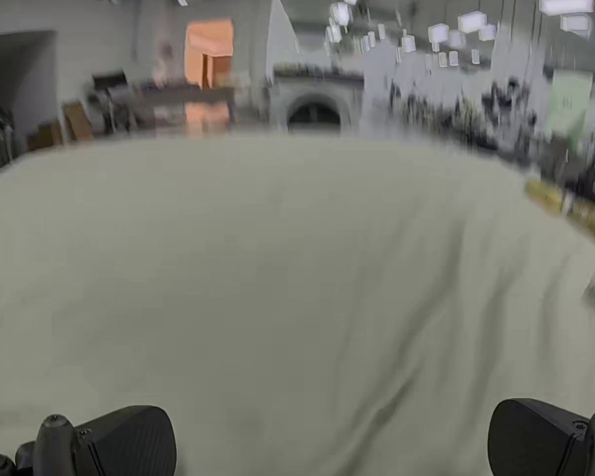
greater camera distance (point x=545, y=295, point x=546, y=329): point x=545, y=295
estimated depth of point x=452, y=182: 47.4 cm
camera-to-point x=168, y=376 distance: 14.0 cm
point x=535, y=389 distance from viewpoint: 11.8 cm
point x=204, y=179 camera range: 42.3 cm
